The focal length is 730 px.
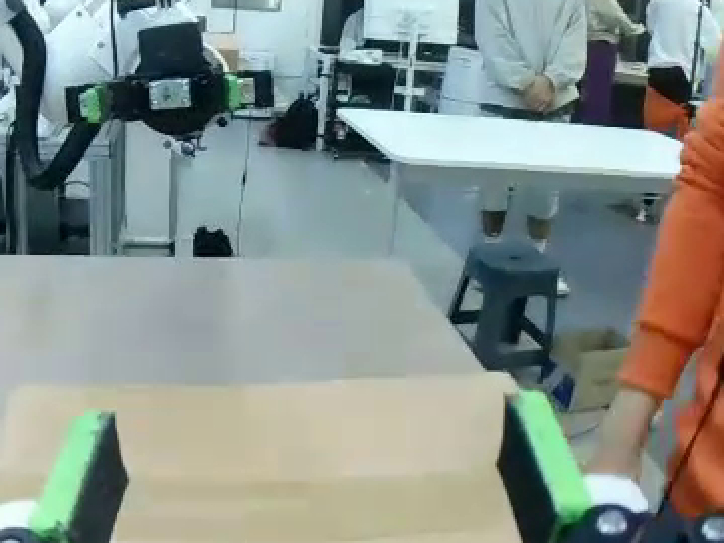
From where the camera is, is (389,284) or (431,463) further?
(389,284)

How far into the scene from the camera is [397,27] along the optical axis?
4.669 m

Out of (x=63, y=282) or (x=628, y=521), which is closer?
(x=628, y=521)

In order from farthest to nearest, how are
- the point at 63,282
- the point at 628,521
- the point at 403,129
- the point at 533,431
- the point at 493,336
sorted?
the point at 493,336 → the point at 403,129 → the point at 63,282 → the point at 533,431 → the point at 628,521

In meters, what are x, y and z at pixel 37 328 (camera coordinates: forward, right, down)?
(0.706, -0.336, 0.064)

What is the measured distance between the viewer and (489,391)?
0.500 metres

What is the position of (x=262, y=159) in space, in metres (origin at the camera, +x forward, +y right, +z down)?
(4.915, -0.677, -0.762)

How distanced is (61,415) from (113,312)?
0.359 metres

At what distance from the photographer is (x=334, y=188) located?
14.807 ft

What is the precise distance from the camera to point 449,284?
313.1 cm

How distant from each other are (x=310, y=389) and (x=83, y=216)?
2.621 metres

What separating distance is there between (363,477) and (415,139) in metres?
1.410

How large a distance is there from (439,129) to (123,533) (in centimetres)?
164.7

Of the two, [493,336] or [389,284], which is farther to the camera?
[493,336]

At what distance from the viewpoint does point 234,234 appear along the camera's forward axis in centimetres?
355.8

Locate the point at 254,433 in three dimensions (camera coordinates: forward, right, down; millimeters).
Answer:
(433, -64, 99)

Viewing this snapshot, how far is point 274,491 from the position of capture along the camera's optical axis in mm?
385

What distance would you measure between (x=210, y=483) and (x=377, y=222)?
3681 mm

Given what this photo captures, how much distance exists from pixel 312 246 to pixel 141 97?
310.2 cm

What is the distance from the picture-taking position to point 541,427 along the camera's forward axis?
0.131 m

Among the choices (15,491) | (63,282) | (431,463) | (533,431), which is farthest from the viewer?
(63,282)

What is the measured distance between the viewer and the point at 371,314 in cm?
83.5

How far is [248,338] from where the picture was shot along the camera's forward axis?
29.69 inches
